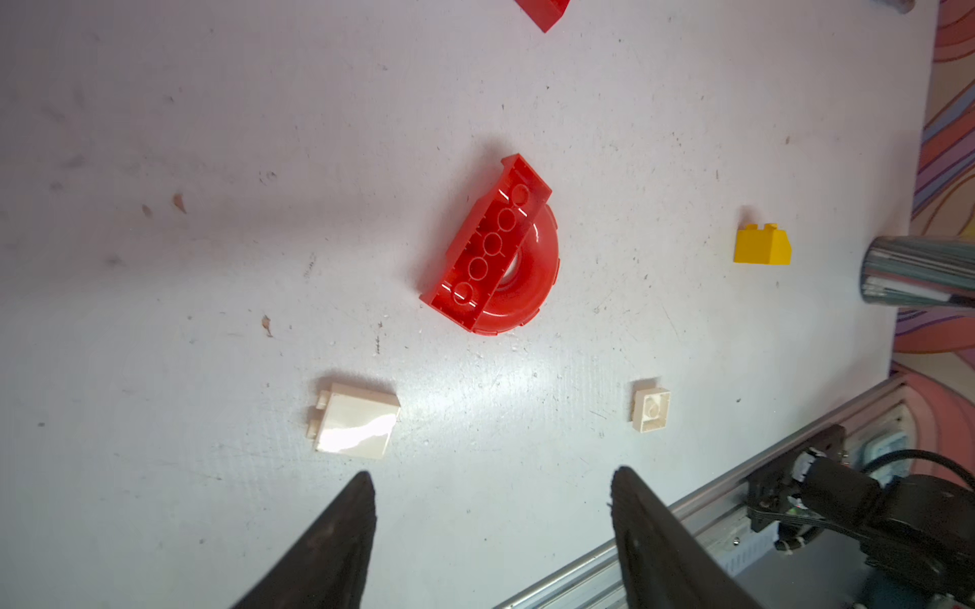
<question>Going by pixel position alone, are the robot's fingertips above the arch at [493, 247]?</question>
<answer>No.</answer>
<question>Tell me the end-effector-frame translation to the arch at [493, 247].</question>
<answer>0.003 meters right, 0.023 meters up and 0.129 meters forward.</answer>
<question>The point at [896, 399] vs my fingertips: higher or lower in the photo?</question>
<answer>Higher.</answer>
